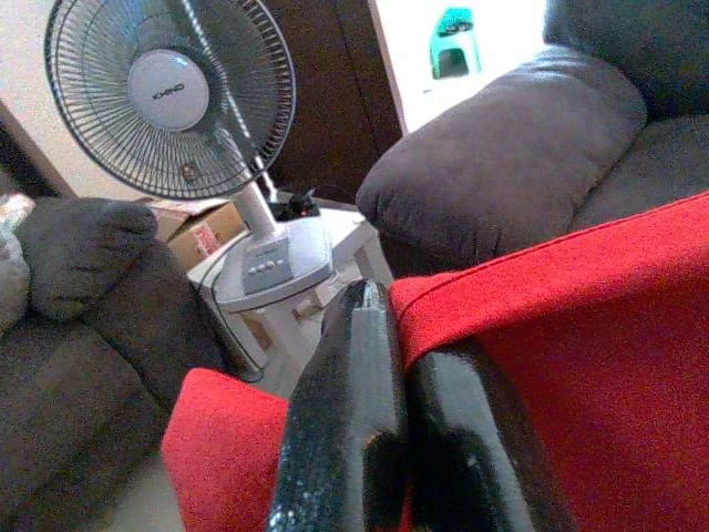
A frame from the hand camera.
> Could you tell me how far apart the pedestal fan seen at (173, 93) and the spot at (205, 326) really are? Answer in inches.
roughly 24.1in
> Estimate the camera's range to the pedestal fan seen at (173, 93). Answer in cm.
roughly 60.4cm
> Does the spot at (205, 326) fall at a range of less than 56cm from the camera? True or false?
false
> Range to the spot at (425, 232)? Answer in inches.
roughly 22.8in
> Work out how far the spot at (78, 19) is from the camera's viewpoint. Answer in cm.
roughly 62.7cm
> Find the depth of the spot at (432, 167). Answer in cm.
roughly 58.2cm
